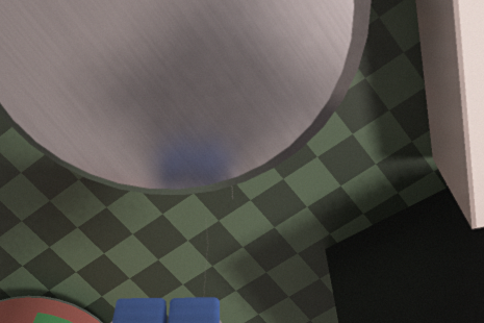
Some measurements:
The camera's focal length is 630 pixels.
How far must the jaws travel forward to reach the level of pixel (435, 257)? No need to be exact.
0.03 m
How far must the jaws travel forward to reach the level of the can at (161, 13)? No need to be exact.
0.03 m
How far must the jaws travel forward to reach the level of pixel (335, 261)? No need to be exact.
0.05 m
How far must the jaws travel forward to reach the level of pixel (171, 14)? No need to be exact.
0.03 m
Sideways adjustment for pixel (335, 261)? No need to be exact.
right by 0.04 m
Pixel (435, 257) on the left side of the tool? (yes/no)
no
